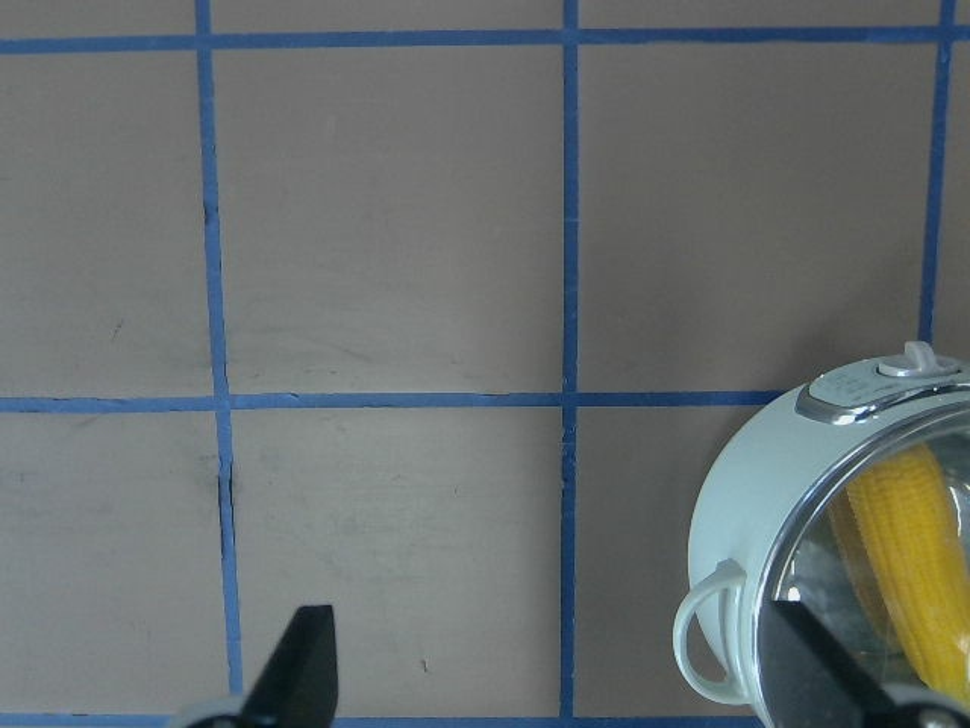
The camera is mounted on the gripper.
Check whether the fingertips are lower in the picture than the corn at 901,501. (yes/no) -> yes
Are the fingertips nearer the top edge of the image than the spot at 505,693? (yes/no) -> yes
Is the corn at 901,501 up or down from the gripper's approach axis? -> down
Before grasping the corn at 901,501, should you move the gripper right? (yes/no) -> yes
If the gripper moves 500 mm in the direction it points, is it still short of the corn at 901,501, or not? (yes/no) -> no
